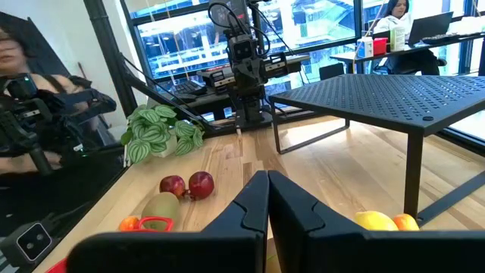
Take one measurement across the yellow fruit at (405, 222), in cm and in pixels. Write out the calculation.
Real size ≈ 2.2 cm
Endpoints: (395, 222), (416, 222)
Size in pixels = 416 − 395 = 21 px
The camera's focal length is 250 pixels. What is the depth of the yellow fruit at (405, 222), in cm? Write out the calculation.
Distance = focal length × real size / size in pixels = 250 × 2.2 / 21 = 26.2 cm
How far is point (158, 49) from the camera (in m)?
3.600
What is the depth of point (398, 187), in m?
0.377
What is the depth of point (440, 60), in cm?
228.4
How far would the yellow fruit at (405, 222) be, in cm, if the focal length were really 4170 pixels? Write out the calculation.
Distance = focal length × real size / size in pixels = 4170 × 2.2 / 21 = 436.9 cm
